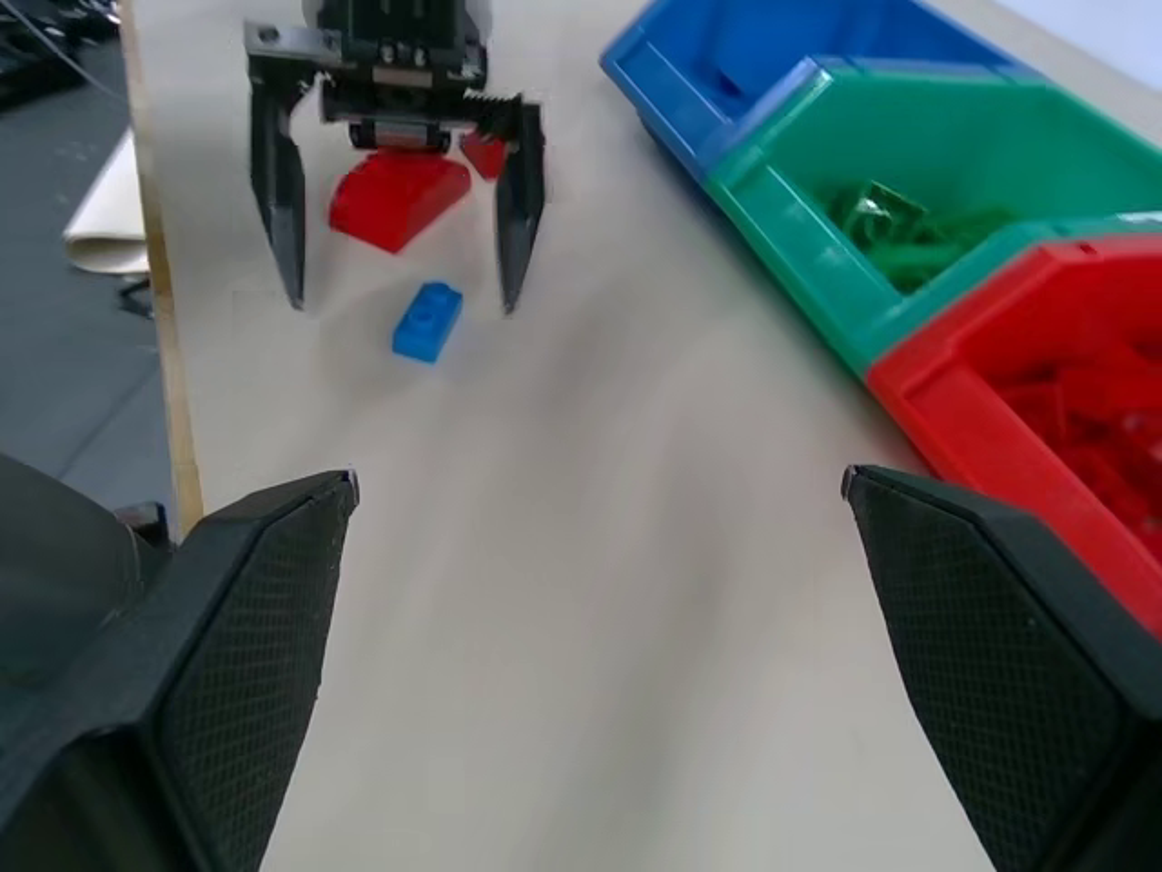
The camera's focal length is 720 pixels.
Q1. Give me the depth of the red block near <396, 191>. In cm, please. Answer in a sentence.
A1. Along the camera's viewing axis, the red block near <396, 191> is 28.0 centimeters out.

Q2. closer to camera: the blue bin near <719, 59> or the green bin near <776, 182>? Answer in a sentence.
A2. Out of the blue bin near <719, 59> and the green bin near <776, 182>, closest to the camera is the green bin.

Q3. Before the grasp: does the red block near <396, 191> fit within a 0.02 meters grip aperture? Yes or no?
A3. No

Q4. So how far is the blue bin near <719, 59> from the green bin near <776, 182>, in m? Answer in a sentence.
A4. Taking depth into account, the blue bin near <719, 59> and the green bin near <776, 182> are 0.146 meters apart.

